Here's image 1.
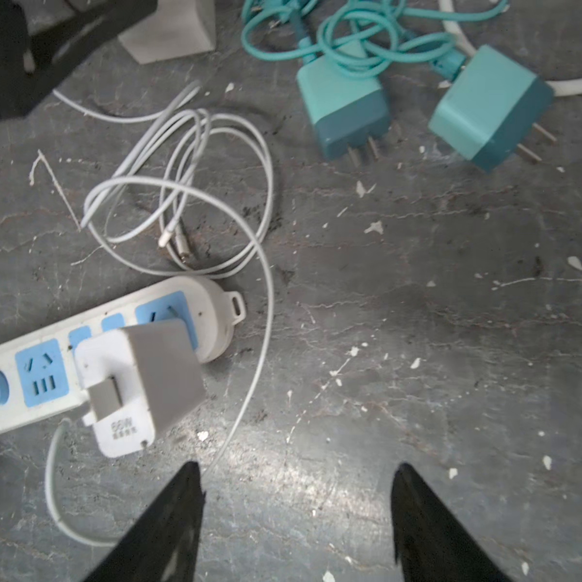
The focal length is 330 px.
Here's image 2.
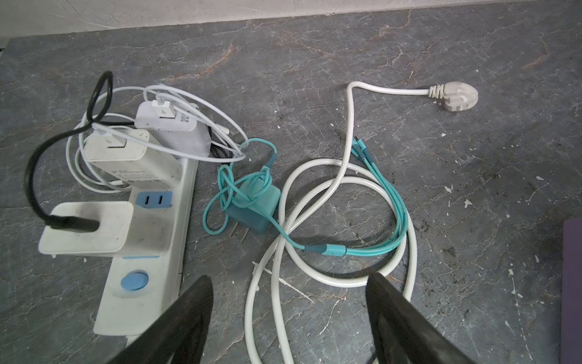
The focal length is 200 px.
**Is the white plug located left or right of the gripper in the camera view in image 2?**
right

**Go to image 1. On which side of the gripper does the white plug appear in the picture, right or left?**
left

